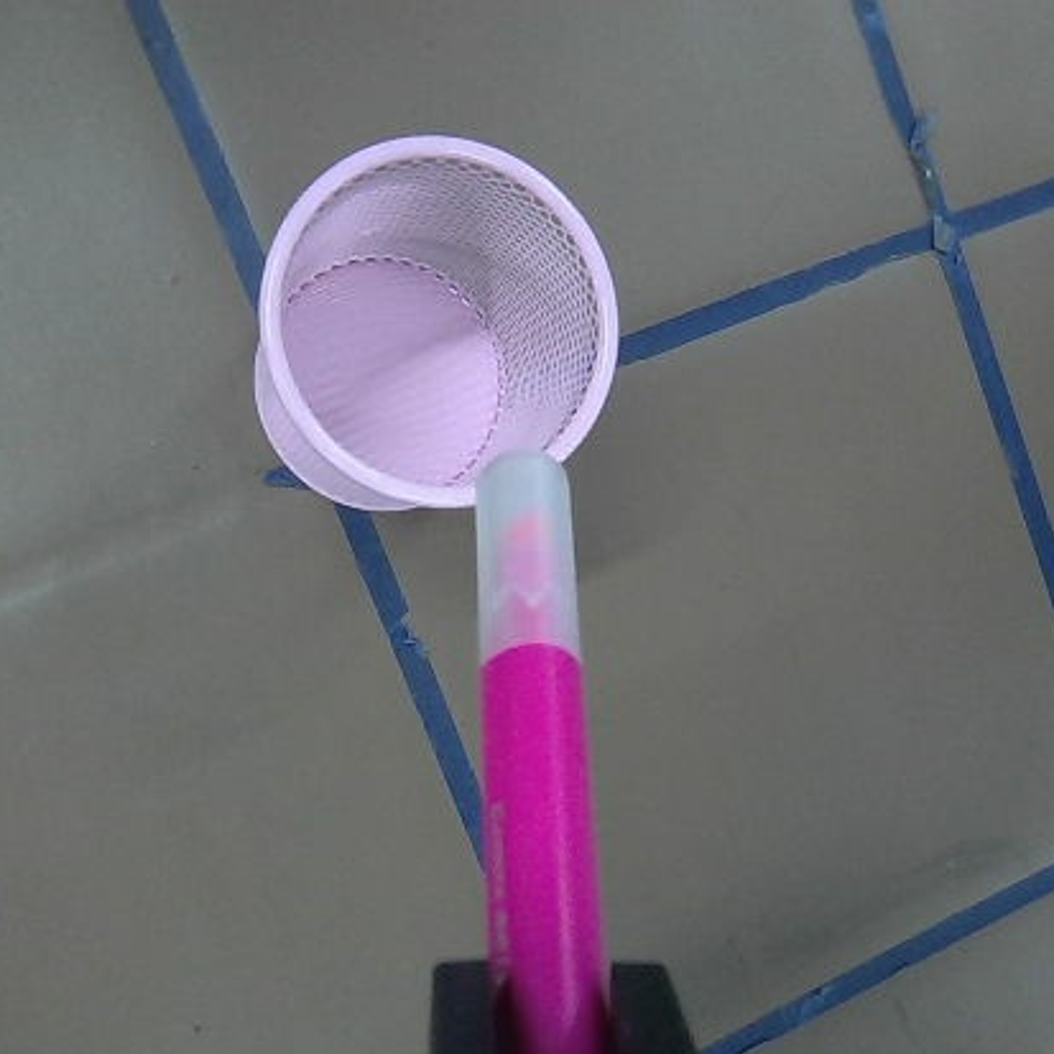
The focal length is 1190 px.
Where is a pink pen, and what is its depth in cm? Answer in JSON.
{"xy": [549, 971], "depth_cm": 14.9}
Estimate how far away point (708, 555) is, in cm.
41.7
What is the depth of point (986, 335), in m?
0.438
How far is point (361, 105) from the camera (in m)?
0.383
